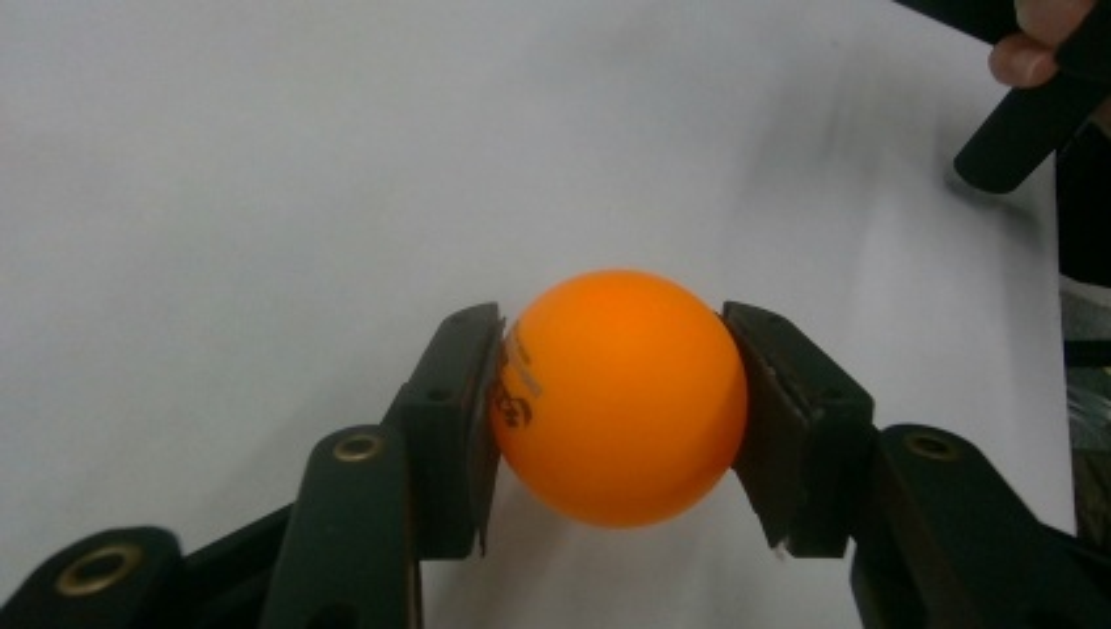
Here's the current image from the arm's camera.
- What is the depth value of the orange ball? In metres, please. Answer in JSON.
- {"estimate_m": 0.064}
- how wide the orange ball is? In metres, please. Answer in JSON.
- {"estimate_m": 0.033}
